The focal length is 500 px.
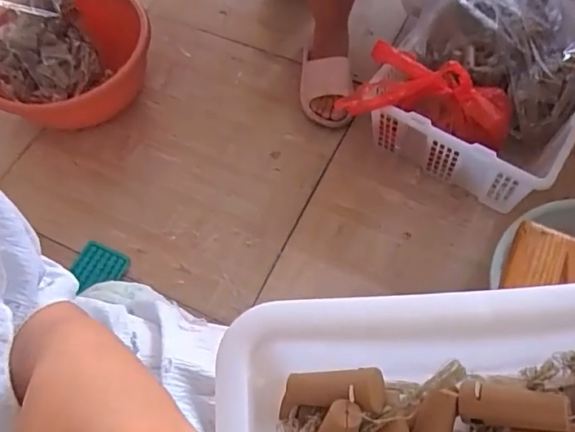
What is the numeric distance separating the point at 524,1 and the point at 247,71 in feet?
1.86

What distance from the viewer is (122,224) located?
0.98 m

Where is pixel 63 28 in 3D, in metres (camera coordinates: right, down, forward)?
(-0.446, -0.374, 1.004)

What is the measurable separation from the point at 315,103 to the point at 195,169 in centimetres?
27.6

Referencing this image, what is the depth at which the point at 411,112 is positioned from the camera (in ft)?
2.79

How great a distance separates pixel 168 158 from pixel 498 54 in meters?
0.65

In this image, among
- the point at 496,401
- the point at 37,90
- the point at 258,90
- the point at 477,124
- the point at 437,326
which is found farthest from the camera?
the point at 258,90

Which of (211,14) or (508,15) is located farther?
(211,14)

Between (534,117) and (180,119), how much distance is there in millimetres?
705

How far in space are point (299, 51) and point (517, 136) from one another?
0.50 m

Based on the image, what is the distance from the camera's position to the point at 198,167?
3.312ft

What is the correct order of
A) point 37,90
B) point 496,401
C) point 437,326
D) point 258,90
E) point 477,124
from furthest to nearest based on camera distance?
point 258,90 → point 37,90 → point 477,124 → point 496,401 → point 437,326

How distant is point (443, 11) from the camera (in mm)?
910

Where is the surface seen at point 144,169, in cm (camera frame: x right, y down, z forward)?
(-29.0, -9.3, 102.4)

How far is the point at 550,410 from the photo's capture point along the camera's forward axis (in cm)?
24.4

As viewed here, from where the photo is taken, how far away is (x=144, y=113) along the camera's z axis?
1104mm

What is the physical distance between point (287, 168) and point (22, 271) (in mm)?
724

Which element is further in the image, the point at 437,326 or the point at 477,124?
the point at 477,124

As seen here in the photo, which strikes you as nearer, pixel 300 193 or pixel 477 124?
pixel 477 124

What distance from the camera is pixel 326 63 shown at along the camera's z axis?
3.353 feet

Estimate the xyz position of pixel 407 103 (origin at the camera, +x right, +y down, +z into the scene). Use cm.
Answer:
(21.0, -19.7, 88.0)

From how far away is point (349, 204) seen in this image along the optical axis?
110.6 centimetres

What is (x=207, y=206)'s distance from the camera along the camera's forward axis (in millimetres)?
974
